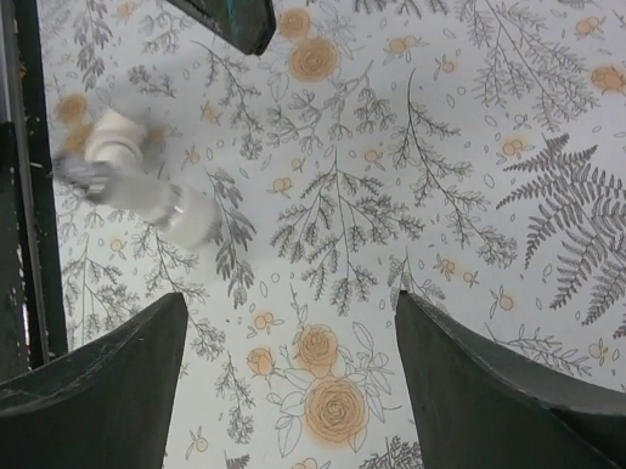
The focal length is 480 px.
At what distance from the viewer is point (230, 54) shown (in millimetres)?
392

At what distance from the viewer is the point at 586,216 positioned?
1.012ft

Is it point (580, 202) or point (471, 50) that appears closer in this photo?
point (580, 202)

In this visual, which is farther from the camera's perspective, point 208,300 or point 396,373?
point 208,300

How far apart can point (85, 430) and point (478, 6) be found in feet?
1.287

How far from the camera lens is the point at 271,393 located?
306 millimetres

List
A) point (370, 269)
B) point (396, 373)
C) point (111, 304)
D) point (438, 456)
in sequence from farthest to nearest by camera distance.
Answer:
point (111, 304)
point (370, 269)
point (396, 373)
point (438, 456)

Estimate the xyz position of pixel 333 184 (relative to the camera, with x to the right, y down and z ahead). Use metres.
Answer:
(0.015, -0.036, 0.343)

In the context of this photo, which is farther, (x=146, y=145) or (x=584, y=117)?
(x=146, y=145)

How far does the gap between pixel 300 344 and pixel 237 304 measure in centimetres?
5.3

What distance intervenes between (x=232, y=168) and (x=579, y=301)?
25.1 cm

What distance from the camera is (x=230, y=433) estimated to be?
302 mm

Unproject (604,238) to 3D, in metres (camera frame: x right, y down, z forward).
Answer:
(0.183, 0.003, 0.303)

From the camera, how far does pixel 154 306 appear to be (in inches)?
5.11

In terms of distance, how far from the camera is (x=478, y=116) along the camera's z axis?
1.120 feet

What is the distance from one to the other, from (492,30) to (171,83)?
0.832 feet

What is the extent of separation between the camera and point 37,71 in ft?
1.400

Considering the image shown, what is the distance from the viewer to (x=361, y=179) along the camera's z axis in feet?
1.118

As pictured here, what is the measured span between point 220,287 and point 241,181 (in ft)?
0.265

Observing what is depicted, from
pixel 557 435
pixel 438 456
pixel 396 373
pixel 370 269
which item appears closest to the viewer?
pixel 557 435

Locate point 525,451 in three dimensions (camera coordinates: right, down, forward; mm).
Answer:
(31, 32, 69)

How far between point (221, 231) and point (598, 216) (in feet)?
0.825

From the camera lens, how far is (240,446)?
299 mm
